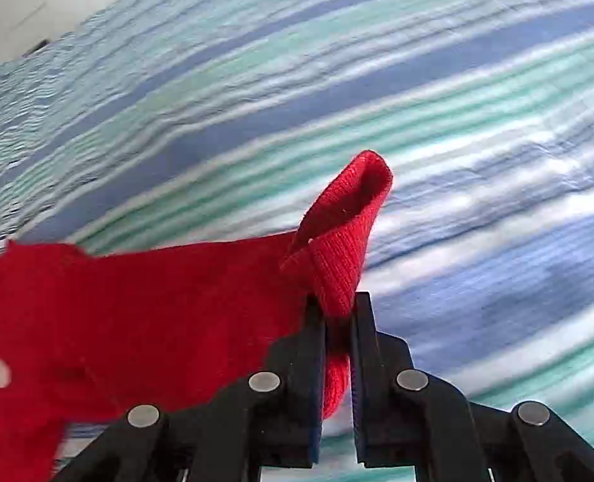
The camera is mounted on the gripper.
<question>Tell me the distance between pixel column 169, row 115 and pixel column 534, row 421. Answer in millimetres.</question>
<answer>429 mm</answer>
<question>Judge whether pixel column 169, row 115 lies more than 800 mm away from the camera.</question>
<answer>No</answer>
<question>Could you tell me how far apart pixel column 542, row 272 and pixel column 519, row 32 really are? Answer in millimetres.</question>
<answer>259 mm</answer>
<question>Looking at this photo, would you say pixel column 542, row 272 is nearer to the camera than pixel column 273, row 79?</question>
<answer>Yes</answer>
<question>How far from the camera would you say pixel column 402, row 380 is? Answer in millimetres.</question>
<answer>79 mm</answer>
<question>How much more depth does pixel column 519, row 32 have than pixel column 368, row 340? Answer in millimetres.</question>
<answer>197 mm</answer>
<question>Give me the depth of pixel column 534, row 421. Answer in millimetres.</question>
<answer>62 mm</answer>
